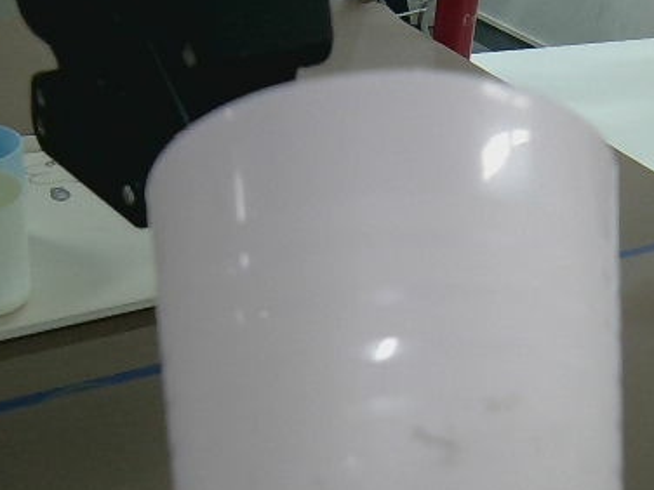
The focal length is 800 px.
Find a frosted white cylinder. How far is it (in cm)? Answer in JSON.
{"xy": [387, 242], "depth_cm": 11.1}
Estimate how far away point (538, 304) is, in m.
0.116
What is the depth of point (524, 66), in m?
1.426
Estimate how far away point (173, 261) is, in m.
0.128
